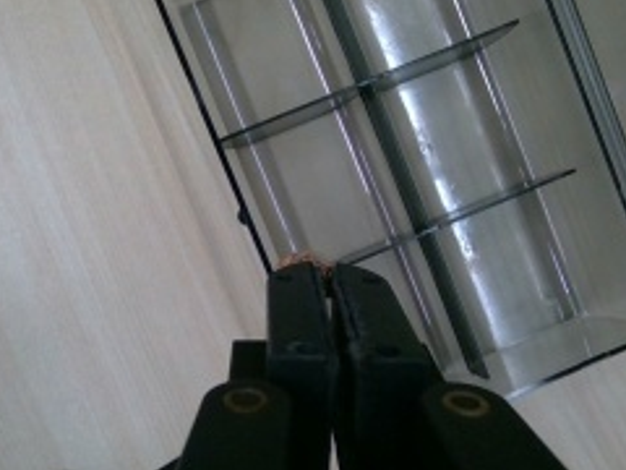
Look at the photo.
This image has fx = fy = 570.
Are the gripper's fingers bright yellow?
No, the gripper's fingers are black.
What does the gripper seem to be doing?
It seems to be holding or reaching for a small copper-coloured item near a clear shelved case.
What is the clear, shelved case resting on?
A pale wood-grain surface
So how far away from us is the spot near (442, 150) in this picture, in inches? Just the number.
9.4
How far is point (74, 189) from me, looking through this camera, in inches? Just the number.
8.7
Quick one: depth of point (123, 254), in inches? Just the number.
8.8
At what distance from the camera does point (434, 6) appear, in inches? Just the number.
9.4
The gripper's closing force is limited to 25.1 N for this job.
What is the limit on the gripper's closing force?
The closing force is limited to 25.1 N.
